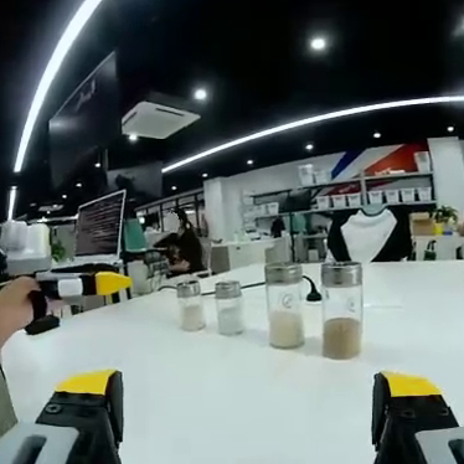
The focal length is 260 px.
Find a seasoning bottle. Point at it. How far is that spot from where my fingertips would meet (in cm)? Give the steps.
Where the fingertips would meet: pixel (270, 364), depth ~ 12.8 cm
Seasoning bottle: pixel (282, 276), depth ~ 35.7 cm
Forward = object depth - fingertip depth = 35.7 - 12.8 = 22.9 cm
Right of the fingertips ~ 3.5 cm
Down from the fingertips ~ -3.0 cm
Total distance = sqrt(forward**2 + right**2 + down**2) = sqrt(22.9**2 + 3.5**2 + (-3.0)**2) = 23.4 cm
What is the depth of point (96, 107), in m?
0.674
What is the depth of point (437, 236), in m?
2.257
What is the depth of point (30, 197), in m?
4.467
